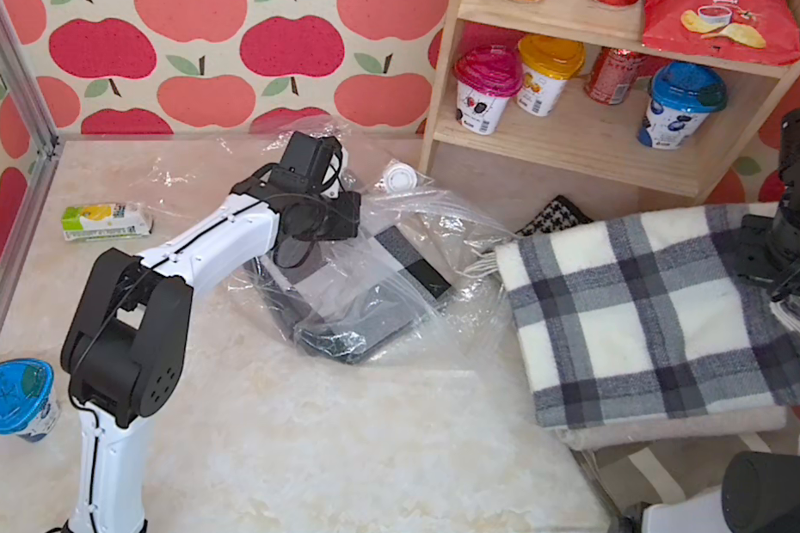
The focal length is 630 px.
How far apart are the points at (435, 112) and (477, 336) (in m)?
0.328
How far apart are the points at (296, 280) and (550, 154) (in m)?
0.429
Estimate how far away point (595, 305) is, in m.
0.816
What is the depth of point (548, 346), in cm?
84.5
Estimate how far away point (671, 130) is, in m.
0.883
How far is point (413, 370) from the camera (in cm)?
93.8
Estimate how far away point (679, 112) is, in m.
0.865
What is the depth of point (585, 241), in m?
0.832
